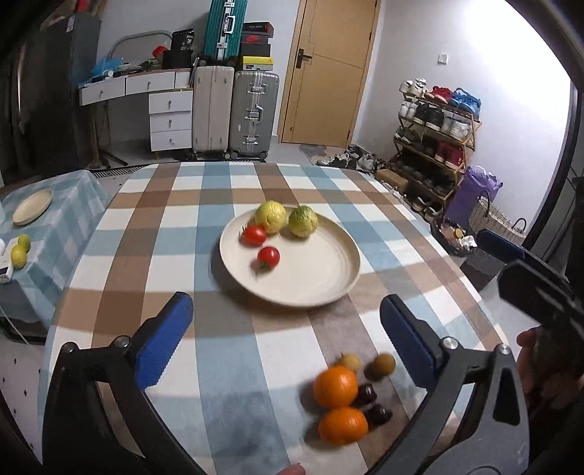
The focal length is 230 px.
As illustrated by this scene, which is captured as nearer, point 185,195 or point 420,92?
point 185,195

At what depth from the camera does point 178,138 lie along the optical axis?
64.84 inches

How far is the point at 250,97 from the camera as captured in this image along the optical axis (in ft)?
5.257

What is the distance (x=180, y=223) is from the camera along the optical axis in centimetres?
34.6

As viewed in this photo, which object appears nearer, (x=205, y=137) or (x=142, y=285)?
(x=142, y=285)

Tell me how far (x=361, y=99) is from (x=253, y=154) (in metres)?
1.669

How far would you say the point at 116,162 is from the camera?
1.575m

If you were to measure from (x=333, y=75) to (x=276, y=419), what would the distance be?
2.887 m

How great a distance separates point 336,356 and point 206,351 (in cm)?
13.8

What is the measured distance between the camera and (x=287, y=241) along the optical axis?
0.350 meters

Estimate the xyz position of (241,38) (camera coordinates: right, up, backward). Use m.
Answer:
(-0.410, 1.742, -1.462)

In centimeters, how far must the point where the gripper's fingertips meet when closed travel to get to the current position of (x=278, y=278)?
16.3

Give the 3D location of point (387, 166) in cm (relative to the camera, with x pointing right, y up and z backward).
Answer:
(97.6, 60.1, -194.9)

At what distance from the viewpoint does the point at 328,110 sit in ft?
8.010

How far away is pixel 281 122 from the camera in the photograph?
2.421 meters

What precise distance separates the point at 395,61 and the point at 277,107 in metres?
1.523

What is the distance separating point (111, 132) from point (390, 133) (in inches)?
119.07

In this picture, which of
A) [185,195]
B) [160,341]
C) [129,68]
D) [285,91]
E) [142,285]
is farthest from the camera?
[285,91]

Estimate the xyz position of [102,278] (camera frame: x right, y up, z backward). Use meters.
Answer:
(-0.252, -0.067, -0.225)

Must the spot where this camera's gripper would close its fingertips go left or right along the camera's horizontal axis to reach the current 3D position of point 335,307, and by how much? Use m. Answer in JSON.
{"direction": "right", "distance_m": 0.063}

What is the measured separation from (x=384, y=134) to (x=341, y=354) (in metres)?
2.576

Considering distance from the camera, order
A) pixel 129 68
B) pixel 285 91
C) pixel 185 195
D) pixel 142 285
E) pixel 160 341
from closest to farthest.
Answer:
pixel 160 341, pixel 142 285, pixel 185 195, pixel 129 68, pixel 285 91

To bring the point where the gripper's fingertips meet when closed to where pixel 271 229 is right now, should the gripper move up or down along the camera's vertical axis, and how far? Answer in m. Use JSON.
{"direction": "up", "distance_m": 0.034}

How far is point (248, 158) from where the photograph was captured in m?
1.901

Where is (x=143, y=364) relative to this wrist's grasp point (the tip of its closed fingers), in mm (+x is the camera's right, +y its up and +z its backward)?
(-50, -12, 74)

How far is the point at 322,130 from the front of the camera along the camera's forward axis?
2590mm

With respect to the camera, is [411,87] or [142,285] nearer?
[142,285]
